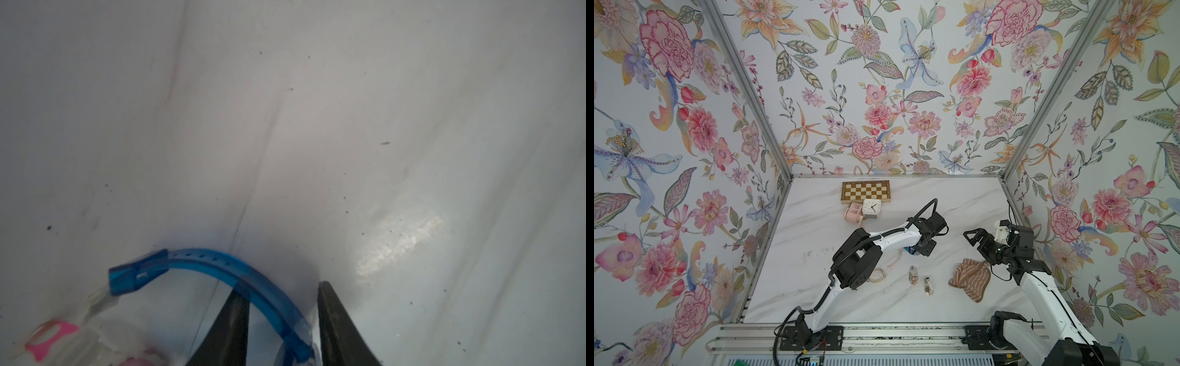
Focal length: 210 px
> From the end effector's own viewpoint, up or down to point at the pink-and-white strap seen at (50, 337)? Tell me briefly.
Down from the camera's view.
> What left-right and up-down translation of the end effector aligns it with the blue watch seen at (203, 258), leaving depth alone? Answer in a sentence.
I'd say 40 mm left and 16 mm up.
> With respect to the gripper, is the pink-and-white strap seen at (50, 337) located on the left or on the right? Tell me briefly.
Looks like left.
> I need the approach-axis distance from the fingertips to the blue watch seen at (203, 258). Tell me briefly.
Roughly 6 mm.
